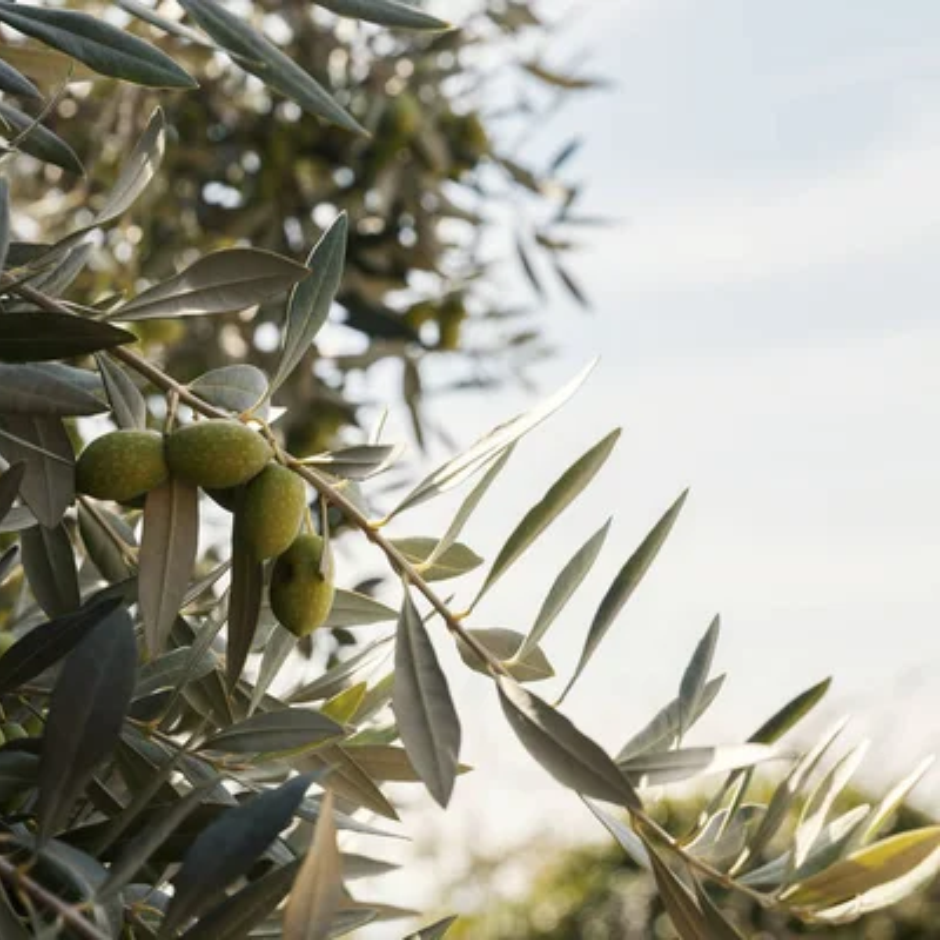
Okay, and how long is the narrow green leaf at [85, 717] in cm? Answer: about 4.7 cm
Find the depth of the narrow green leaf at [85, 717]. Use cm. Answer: about 46.0 cm
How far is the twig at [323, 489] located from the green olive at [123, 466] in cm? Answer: about 4.5 cm
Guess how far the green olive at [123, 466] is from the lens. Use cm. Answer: about 49.5 cm
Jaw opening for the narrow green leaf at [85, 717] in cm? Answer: about 1.5 cm
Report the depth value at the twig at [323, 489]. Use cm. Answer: about 50.9 cm
